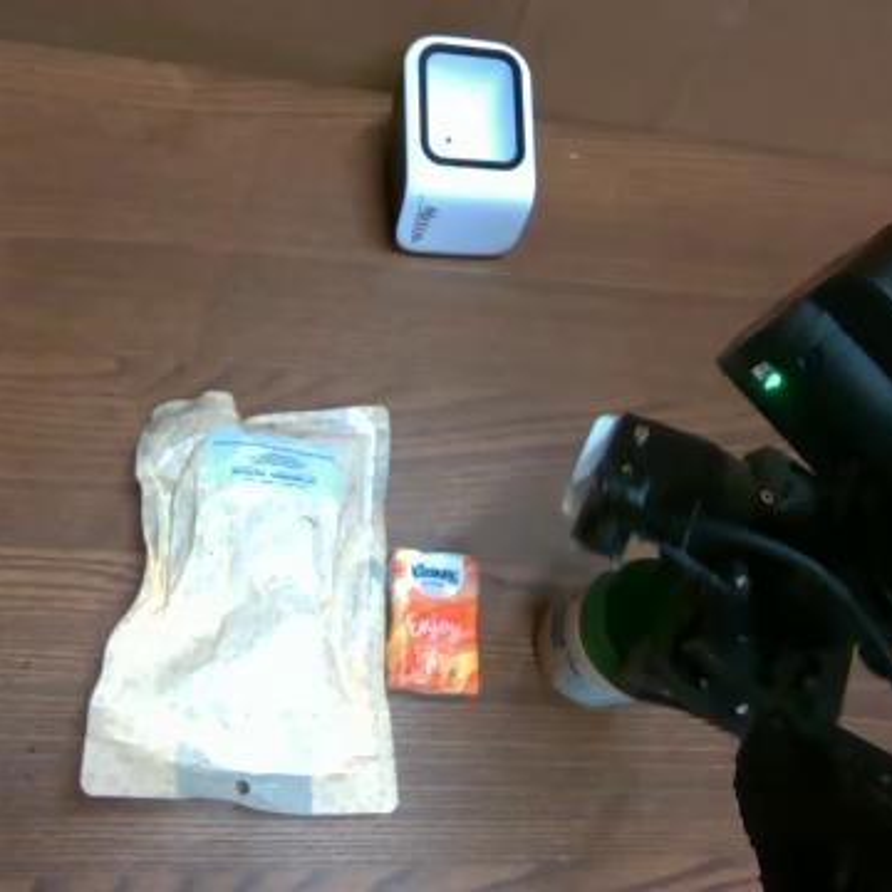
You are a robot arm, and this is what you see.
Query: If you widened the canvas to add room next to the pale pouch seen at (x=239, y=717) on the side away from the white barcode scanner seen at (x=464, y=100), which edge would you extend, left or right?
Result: left
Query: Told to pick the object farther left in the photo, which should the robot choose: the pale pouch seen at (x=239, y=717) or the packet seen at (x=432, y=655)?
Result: the pale pouch
